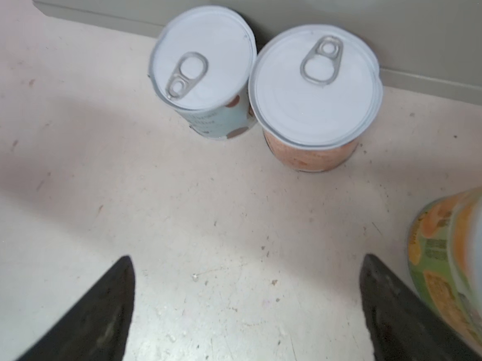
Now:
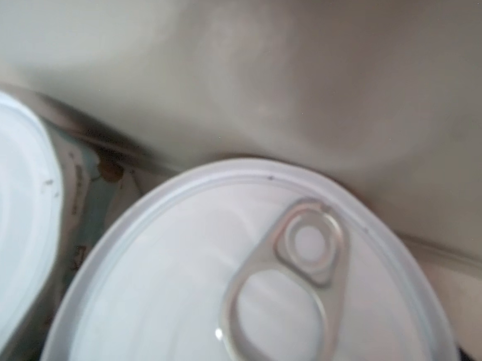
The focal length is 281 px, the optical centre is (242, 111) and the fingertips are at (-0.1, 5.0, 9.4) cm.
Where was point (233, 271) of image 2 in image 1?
[303, 58]
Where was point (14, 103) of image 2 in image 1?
[228, 10]
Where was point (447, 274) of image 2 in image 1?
[395, 91]
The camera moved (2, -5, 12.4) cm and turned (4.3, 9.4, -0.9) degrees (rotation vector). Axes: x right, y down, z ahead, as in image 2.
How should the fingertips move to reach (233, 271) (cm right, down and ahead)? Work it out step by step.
In image 1: (303, 58)
Lens distortion: small, but non-square pixels can throw off triangulation
Depth by eye ~ 5.6 cm
Right of the camera ~ -0.2 cm
Down from the camera ~ 3.0 cm
Offset = (right, down, depth) - fingertips = (-0.2, 3.0, 5.6) - (-0.1, 5.0, 9.4) = (-0.1, -2.0, -3.8) cm
Is that point where the fingertips would close? no
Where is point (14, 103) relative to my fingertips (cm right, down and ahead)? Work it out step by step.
In image 1: (228, 10)
Lens distortion: small
With the camera's turn undone = (228, 10) rotated by (-4.3, -9.4, 0.9) degrees = (183, 31)
Parallax in x = 183 - 14 = 169 px
Pixels from centre = 183 - 242 = -59 px
Depth = (focal length * move right - pixels from centre * move ahead) / parallax = (281 * 2 - (-59) * 12.4) / 169 = (562 - (-731.6)) / 169 = 1293.6 / 169 = 7.7 cm
Right of the camera = (x - centre x) * depth / focal length = (14 - 242) * 7.7 / 281 = -6.2 cm
Down from the camera = (y - centre y) * depth / focal length = (103 - 111) * 7.7 / 281 = -0.2 cm
Offset = (right, down, depth) - fingertips = (-6.2, -0.2, 7.7) - (-0.1, 5.0, 9.4) = (-6.1, -5.2, -1.7) cm
Is that point where the fingertips would close? no
